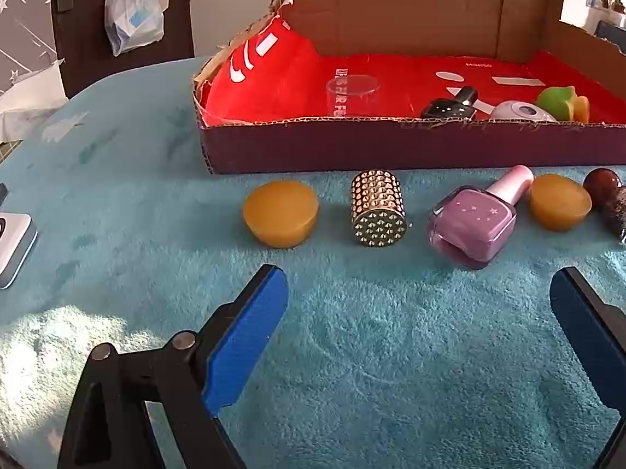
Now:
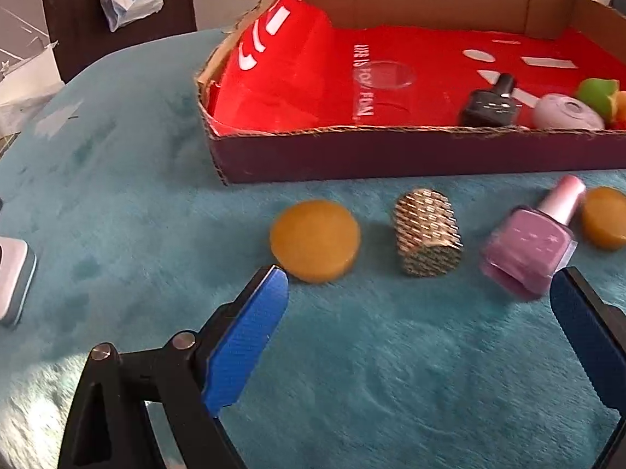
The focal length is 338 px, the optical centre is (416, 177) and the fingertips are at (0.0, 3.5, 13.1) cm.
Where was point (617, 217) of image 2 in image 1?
[564, 198]
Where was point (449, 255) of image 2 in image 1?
[395, 223]
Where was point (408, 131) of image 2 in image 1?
[363, 121]
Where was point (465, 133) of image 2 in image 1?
[413, 123]
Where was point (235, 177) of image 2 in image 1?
[220, 167]
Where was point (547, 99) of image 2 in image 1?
[503, 104]
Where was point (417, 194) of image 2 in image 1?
[371, 173]
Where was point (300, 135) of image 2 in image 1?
[274, 125]
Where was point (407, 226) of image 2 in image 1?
[358, 197]
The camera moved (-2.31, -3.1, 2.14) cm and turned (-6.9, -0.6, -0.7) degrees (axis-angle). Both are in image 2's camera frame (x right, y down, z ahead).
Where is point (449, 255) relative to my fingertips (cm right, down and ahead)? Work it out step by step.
Match in image 1: (395, 223)
Lens distortion: small
Without the rotation = (395, 223) rotated by (6.9, 0.6, 0.7) degrees = (398, 182)
Shift in y = 182 - 255 = -73 px
Pixels from centre = 182 - 177 = 5 px
Depth = (focal length * move down - pixels from centre * move ahead) / shift = (338 * (-3.1) - 5 * 2.14) / (-73) = (-1047.8 - 10.7) / (-73) = -1058.5 / (-73) = 14.5 cm
Right of the camera = (x - centre x) * depth / focal length = (449 - 416) * 14.5 / 338 = 1.4 cm
Down from the camera = (y - centre y) * depth / focal length = (255 - 177) * 14.5 / 338 = 3.3 cm
Offset = (right, down, depth) - fingertips = (1.4, 3.3, 14.5) - (0.0, 3.5, 13.1) = (1.4, -0.2, 1.4) cm
Between the fingers? maybe
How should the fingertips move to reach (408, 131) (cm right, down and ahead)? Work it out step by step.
Match in image 1: (363, 121)
Lens distortion: small
Without the rotation = (363, 121) rotated by (6.9, 0.6, 0.7) degrees = (366, 78)
Shift in y = 78 - 131 = -53 px
Pixels from centre = 78 - 177 = -99 px
Depth = (focal length * move down - pixels from centre * move ahead) / shift = (338 * (-3.1) - (-99) * 2.14) / (-53) = (-1047.8 - (-211.86)) / (-53) = -835.94 / (-53) = 15.8 cm
Right of the camera = (x - centre x) * depth / focal length = (408 - 416) * 15.8 / 338 = -0.4 cm
Down from the camera = (y - centre y) * depth / focal length = (131 - 177) * 15.8 / 338 = -2.2 cm
Offset = (right, down, depth) - fingertips = (-0.4, -2.2, 15.8) - (0.0, 3.5, 13.1) = (-0.4, -5.7, 2.7) cm
Between the fingers? no
